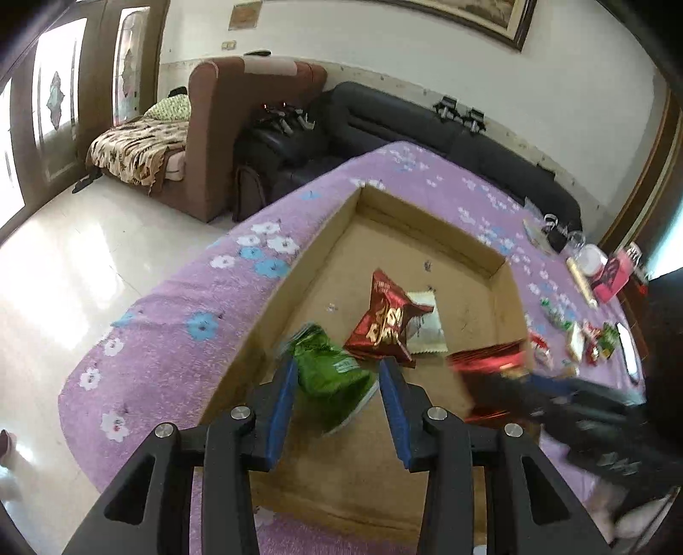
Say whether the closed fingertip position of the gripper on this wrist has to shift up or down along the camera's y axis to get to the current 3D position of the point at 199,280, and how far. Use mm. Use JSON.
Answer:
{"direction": "up", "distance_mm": 46}

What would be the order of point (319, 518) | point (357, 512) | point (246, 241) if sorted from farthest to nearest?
point (246, 241) > point (357, 512) > point (319, 518)

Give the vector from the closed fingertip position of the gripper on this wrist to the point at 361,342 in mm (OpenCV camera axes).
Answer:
(17, -3, 46)

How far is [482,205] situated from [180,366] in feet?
1.931

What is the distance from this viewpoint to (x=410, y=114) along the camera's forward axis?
120.8 centimetres

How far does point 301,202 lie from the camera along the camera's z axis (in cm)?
28.7

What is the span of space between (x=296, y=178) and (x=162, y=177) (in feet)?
2.680

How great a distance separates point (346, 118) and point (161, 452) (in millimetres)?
1674

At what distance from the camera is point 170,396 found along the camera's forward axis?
0.399 ft

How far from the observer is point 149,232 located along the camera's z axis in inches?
47.22

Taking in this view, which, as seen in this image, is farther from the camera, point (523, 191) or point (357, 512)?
point (523, 191)

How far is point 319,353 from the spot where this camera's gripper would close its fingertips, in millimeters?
11

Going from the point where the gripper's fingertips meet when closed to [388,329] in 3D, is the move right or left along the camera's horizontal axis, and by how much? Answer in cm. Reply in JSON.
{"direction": "right", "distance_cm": 3.4}

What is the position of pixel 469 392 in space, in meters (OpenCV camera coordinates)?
(0.080, 0.059, 0.136)

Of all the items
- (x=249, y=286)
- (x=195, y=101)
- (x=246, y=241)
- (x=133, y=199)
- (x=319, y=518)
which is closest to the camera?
(x=319, y=518)

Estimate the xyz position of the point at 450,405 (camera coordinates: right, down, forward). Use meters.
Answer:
(0.085, 0.082, 0.169)

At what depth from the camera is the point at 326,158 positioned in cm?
133.1

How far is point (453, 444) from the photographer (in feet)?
0.200

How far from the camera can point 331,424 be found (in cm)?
14.2

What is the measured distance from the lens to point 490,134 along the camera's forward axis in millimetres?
1236

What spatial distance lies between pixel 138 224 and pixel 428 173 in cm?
158.0

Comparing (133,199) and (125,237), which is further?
(133,199)

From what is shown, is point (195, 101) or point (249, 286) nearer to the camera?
point (249, 286)

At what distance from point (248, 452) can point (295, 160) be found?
1.292 m

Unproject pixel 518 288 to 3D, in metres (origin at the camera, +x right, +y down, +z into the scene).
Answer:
(0.261, -0.010, 0.313)

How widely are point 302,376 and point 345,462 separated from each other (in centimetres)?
6.0

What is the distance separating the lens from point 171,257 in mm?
1132
